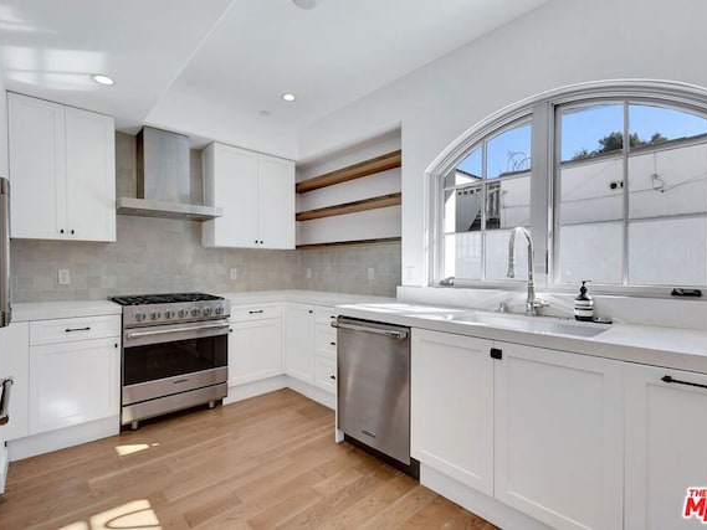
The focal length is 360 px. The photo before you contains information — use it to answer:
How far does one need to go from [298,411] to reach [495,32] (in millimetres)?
3165

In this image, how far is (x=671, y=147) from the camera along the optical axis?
1.86 m

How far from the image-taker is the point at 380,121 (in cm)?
308

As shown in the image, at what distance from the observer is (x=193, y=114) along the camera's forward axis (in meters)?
3.19

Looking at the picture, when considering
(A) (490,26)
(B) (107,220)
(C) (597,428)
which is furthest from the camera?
(B) (107,220)

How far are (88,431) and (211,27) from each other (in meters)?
2.73

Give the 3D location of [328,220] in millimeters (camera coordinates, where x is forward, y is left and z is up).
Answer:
(4022, 285, 501)

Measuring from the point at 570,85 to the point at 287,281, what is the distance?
330 centimetres

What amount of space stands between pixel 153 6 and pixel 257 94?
1543mm

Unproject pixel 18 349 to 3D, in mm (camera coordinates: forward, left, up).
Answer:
(2191, 2094, -527)

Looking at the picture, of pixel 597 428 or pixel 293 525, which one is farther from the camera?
pixel 293 525

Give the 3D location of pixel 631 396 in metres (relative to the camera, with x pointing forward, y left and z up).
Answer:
(1.34, -1.02, -0.48)

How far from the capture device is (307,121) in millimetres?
3720

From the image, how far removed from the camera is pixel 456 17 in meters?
2.20

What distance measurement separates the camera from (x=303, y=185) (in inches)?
160

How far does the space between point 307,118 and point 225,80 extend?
3.14 ft

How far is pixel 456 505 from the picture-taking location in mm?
1891

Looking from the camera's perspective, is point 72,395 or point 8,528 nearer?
point 8,528

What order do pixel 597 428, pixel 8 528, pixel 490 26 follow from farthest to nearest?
pixel 490 26, pixel 8 528, pixel 597 428

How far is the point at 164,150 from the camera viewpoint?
309 centimetres

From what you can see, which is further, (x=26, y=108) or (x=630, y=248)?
(x=26, y=108)

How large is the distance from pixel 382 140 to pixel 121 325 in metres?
2.66

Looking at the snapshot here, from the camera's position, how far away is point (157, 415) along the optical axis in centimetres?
274
